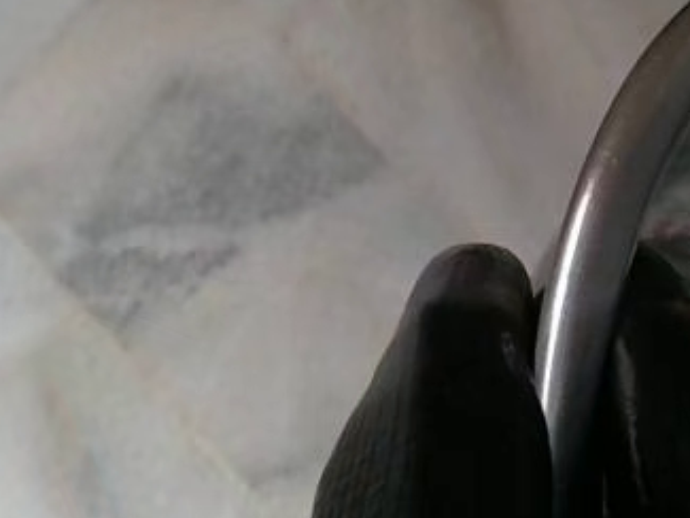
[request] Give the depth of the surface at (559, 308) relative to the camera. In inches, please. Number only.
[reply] 2.8
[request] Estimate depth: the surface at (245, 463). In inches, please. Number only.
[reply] 26.5
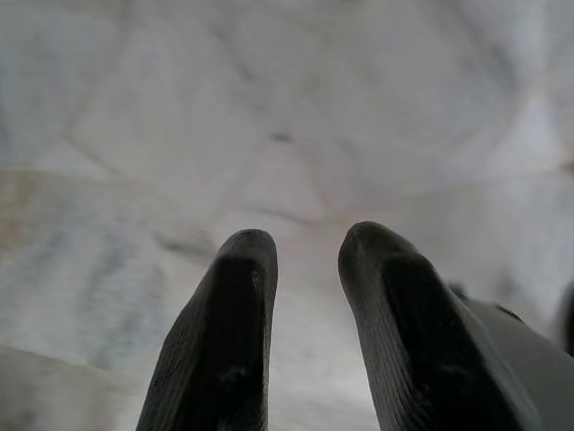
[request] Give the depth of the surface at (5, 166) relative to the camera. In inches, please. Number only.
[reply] 32.8
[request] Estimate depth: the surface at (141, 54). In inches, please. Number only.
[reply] 32.1
